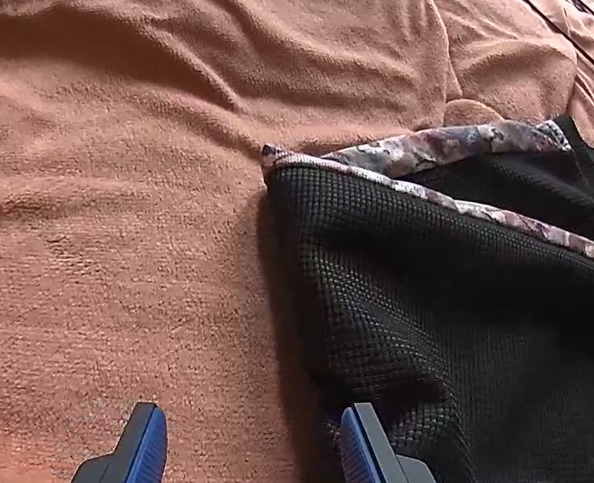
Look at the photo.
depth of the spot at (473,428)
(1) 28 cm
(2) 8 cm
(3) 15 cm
3
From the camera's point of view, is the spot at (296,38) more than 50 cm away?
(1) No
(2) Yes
1
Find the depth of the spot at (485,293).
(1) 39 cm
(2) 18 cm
2
